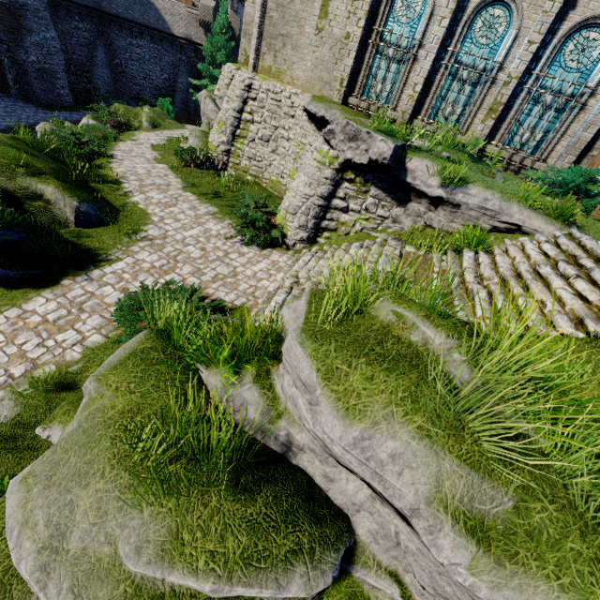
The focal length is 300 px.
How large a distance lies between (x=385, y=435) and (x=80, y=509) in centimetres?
271

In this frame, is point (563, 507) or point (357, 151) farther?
point (357, 151)

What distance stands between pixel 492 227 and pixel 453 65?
690 cm

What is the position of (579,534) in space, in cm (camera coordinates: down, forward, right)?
(172, 219, 204)

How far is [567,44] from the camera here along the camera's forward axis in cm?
980

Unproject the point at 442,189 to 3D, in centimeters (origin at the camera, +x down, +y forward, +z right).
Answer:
(-324, 882, 418)

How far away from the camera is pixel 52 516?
2578 millimetres

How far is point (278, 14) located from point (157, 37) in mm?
27234

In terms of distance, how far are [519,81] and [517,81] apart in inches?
17.7

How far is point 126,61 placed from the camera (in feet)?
106

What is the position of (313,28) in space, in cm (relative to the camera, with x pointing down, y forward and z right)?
(-1148, 1269, 57)

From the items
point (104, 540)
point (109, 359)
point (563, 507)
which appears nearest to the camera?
point (563, 507)

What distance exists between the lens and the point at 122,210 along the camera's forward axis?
400 inches

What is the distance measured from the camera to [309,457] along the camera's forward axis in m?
3.37

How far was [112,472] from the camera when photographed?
273 cm

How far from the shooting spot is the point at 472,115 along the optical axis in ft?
37.8

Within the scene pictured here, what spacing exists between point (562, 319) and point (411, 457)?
15.2ft

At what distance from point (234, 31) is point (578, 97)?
35041 mm

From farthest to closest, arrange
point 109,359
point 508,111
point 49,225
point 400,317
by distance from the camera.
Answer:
point 508,111
point 49,225
point 109,359
point 400,317

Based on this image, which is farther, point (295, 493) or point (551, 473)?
point (295, 493)

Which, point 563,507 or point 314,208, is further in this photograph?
point 314,208

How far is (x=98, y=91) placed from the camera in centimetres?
3234

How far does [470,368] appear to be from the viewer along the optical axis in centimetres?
300
